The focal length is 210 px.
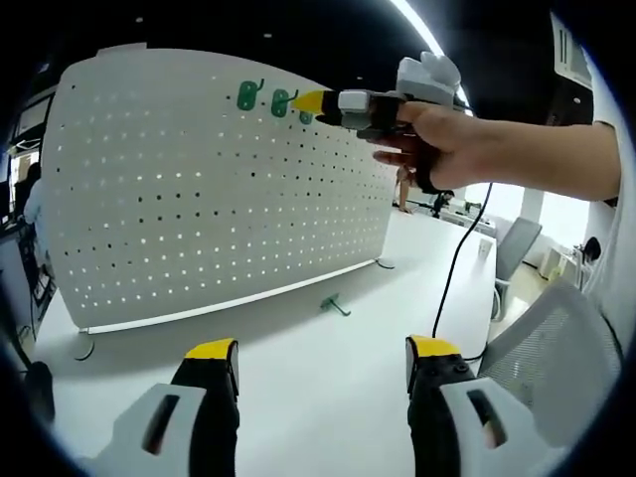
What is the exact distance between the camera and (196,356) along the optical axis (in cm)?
7.9

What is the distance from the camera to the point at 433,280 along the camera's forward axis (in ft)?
1.639

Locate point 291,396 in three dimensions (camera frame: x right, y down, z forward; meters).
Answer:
(-0.031, 0.165, 0.183)

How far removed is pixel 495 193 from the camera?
365.9cm

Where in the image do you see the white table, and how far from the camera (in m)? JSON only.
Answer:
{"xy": [328, 388], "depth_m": 0.198}

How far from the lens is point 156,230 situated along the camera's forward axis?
202mm

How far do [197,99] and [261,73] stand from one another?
0.323 feet

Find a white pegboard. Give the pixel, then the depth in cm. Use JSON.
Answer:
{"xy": [209, 189], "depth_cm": 23.5}

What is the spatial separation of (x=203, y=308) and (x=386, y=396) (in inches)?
11.14

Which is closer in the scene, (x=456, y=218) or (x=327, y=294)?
(x=327, y=294)

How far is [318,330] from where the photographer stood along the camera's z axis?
0.968 ft

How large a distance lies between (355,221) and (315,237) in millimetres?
115

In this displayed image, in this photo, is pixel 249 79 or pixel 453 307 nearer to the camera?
pixel 249 79

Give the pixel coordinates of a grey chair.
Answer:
(552,348)

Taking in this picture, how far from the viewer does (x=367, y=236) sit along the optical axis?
0.512 meters

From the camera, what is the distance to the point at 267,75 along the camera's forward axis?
0.718 ft

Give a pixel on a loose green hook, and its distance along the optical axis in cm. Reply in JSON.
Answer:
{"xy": [336, 306], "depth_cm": 35.5}

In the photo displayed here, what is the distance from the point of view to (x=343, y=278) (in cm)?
46.3

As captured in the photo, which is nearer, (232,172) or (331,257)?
(232,172)

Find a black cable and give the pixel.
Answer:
(452, 267)

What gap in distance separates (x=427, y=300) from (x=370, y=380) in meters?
0.261

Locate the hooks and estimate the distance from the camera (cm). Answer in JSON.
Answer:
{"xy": [248, 95], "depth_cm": 21.8}

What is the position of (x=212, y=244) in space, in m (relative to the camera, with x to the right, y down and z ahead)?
(-0.149, 0.002, 0.263)
